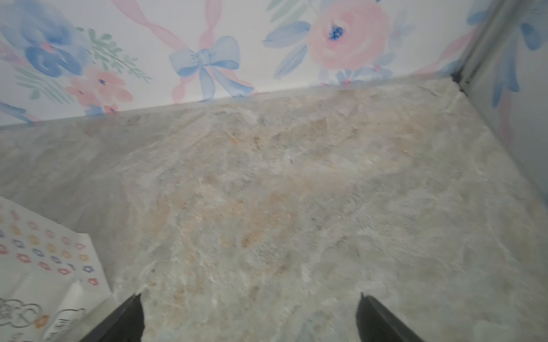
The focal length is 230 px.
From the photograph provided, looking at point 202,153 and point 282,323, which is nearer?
point 282,323

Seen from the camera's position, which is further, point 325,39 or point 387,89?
point 387,89

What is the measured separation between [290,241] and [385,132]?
0.884 ft

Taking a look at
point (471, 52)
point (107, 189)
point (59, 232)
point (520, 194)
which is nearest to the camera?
point (59, 232)

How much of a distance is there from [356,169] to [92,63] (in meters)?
0.56

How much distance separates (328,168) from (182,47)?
0.35 m

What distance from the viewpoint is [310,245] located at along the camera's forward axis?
12.38 inches

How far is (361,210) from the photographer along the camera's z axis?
1.128 ft

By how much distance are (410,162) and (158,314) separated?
0.43 metres

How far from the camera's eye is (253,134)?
46.1 cm

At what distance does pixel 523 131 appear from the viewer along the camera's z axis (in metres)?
0.41

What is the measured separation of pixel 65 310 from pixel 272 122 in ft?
1.38

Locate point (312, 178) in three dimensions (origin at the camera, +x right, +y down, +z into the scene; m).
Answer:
(0.061, 0.013, 0.384)

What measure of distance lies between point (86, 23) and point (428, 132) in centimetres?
64.6

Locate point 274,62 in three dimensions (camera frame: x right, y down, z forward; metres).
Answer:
(-0.001, -0.206, 0.475)

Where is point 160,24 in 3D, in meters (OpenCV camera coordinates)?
(-0.210, -0.250, 0.411)

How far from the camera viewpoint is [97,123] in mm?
523

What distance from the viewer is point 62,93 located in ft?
1.62

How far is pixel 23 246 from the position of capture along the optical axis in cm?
21.8

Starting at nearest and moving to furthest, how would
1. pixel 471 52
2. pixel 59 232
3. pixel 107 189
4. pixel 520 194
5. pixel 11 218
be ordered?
1. pixel 11 218
2. pixel 59 232
3. pixel 520 194
4. pixel 107 189
5. pixel 471 52

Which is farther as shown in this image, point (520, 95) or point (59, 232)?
point (520, 95)

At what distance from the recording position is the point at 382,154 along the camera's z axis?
41.1 cm

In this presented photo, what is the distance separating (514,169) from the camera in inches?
14.69
